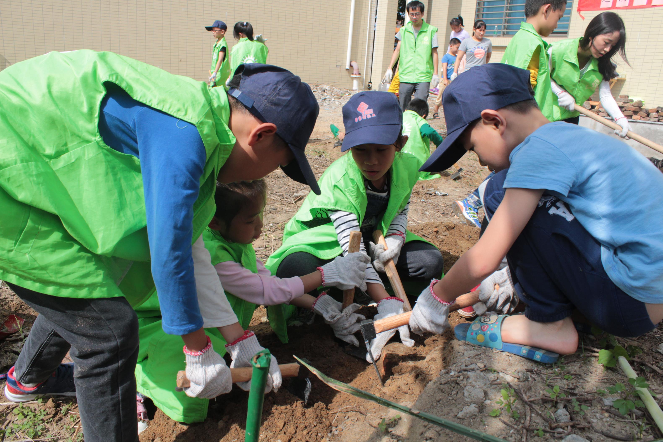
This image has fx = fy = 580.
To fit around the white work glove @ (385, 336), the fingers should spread 9 centimetres.
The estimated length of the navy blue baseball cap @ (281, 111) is 24 centimetres.
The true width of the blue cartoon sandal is 8 centimetres.
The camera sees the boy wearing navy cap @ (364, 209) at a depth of 154 centimetres.
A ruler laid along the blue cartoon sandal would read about 22 centimetres.
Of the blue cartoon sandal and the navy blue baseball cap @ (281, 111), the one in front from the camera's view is the navy blue baseball cap.
